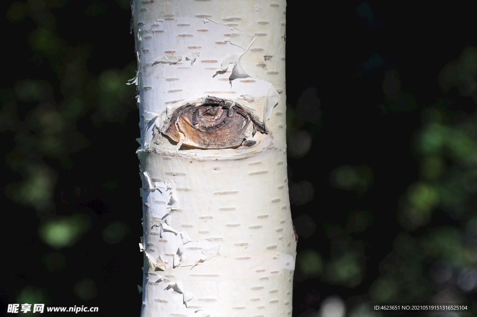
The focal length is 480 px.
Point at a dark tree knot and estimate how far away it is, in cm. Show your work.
Position in the image: (212, 124)
Edges: (164, 124), (264, 126)
Apparent span = sqrt((264 - 164)^2 + (126 - 124)^2) = 100 px
Physical span ≈ 8.0 cm
Depth = focal length * physical span / apparent span = 480 * 8.0 / 100 = 38.4 cm
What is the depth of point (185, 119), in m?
0.384
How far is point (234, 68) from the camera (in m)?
0.387
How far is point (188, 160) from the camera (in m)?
0.387
